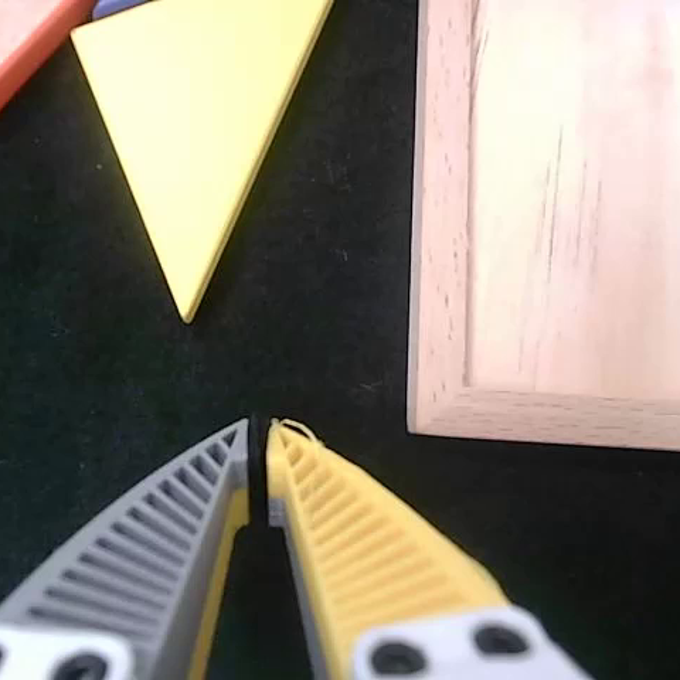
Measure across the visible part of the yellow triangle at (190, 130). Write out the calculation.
Actual size: about 4.2 cm
Endpoints: (89, 86), (261, 162)
Size in pixels = sqrt((261 - 89)^2 + (162 - 86)^2) = 188 px
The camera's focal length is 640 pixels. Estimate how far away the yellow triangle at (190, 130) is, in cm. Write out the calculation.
Depth = focal length * actual size / size in pixels = 640 * 4.2 / 188 = 14.3 cm
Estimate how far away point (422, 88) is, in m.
0.146
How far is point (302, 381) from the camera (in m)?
0.139
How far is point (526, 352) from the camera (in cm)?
14.0
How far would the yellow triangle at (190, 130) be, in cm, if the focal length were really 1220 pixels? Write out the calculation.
Depth = focal length * actual size / size in pixels = 1220 * 4.2 / 188 = 27.3 cm
